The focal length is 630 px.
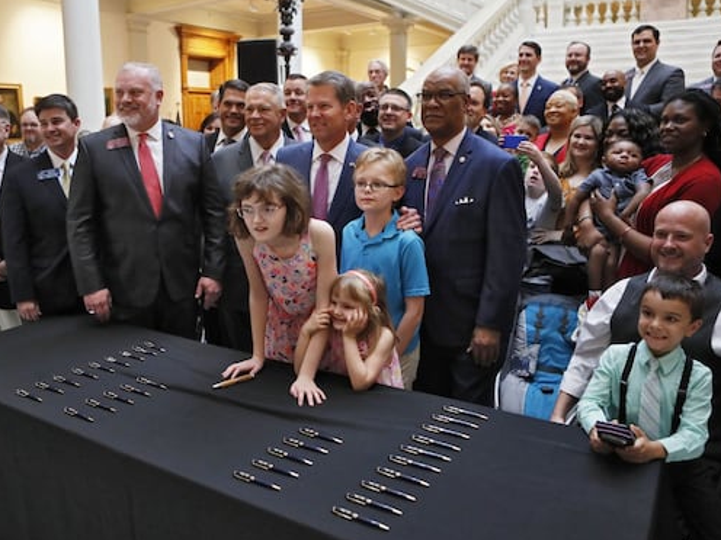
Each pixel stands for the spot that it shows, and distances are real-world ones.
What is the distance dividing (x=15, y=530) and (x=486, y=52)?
32.1 feet

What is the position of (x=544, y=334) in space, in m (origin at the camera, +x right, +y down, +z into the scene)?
(0.87, 0.31, 3.00)

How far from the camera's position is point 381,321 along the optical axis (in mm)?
2029

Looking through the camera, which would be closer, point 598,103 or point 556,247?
point 556,247

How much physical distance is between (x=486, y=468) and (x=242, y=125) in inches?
119

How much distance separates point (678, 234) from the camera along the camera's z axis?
2.07 m

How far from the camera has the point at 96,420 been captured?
5.65ft

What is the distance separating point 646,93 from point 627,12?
22.9 ft

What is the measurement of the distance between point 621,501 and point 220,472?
88 centimetres

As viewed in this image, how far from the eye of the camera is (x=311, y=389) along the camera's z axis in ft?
6.12

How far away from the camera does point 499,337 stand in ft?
7.91

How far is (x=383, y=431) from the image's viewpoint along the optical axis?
1.65m

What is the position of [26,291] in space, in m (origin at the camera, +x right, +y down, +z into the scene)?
(-1.53, 0.10, 2.87)

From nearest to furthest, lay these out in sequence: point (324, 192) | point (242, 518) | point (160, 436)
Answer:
1. point (242, 518)
2. point (160, 436)
3. point (324, 192)

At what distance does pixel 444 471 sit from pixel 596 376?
0.70m

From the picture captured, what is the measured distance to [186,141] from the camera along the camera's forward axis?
115 inches

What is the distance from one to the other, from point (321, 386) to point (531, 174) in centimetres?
210

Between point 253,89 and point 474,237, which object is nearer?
point 474,237

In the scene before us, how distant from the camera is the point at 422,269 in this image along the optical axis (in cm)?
234

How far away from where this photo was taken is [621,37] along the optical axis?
376 inches

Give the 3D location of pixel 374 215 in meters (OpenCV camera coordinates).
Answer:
(0.05, -0.21, 2.37)

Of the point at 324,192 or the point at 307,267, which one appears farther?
the point at 324,192

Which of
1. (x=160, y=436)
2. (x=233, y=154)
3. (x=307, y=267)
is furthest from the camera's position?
(x=233, y=154)
